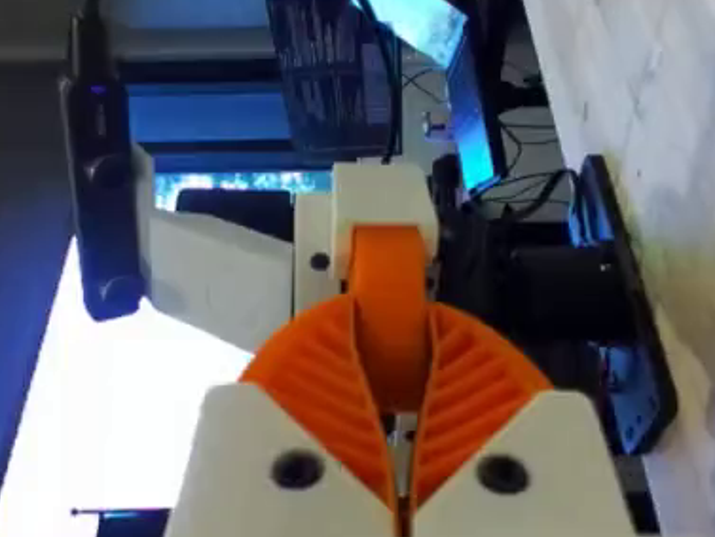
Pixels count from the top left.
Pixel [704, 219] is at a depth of 33.5 centimetres.
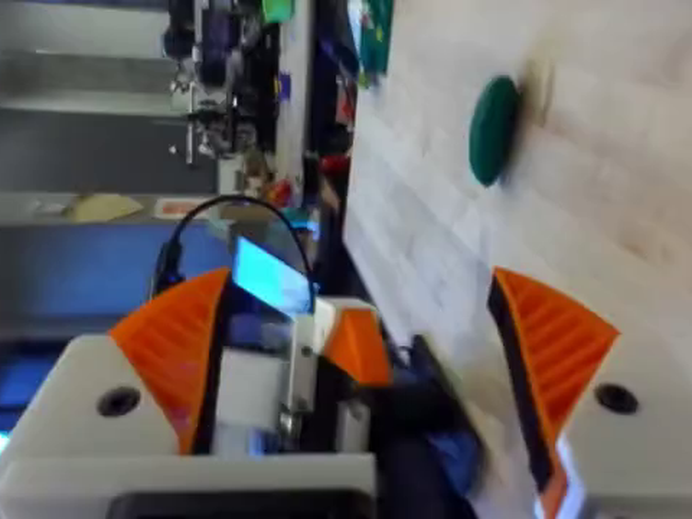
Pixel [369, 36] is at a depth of 82.6 centimetres.
